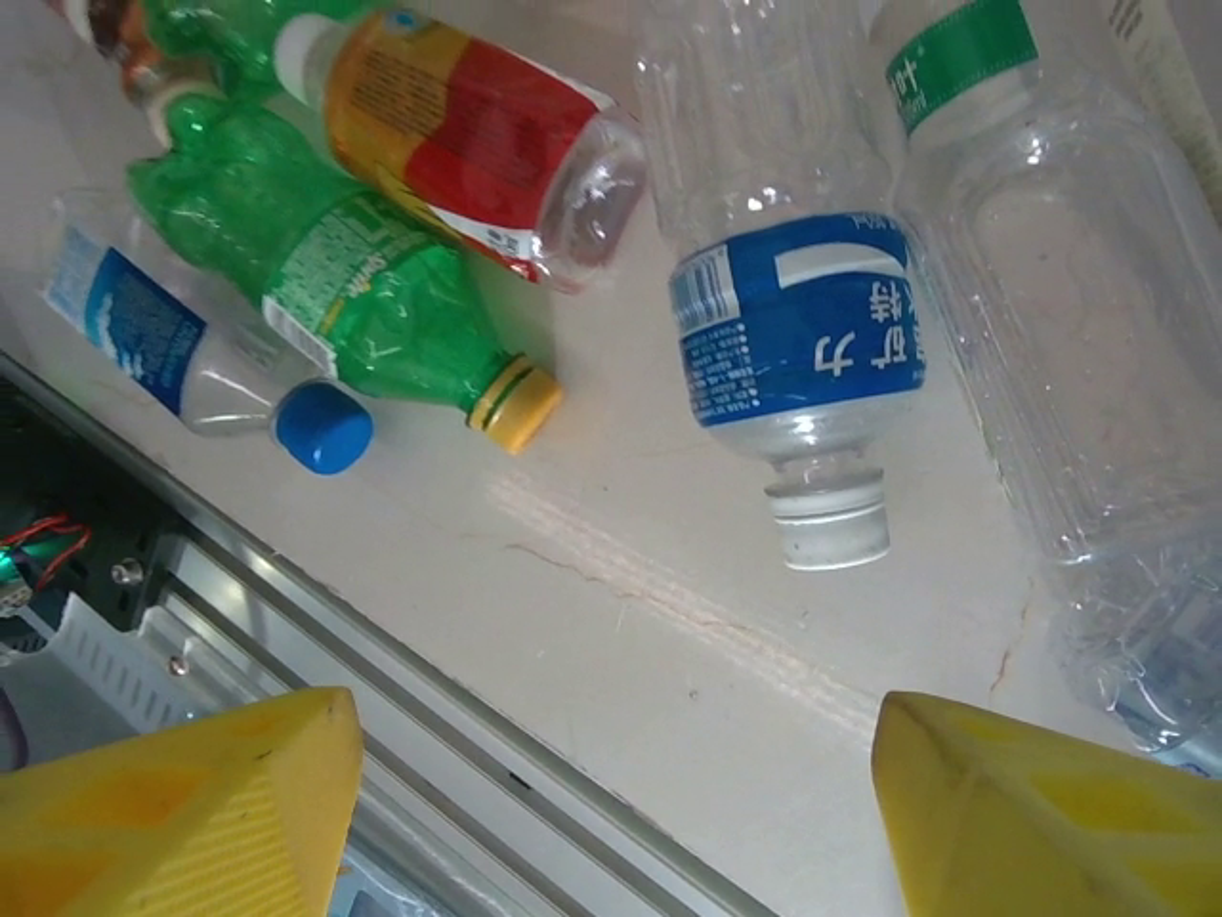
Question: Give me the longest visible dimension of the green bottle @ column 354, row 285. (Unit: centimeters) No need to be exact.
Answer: 15 cm

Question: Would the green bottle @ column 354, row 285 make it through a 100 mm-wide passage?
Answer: yep

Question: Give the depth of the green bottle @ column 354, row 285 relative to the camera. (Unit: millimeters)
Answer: 235 mm

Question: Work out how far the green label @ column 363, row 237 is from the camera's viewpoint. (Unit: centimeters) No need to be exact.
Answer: 24 cm

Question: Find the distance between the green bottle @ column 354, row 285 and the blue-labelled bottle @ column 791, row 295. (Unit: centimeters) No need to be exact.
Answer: 14 cm

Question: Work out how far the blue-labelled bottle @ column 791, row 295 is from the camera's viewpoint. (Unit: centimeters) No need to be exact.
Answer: 18 cm

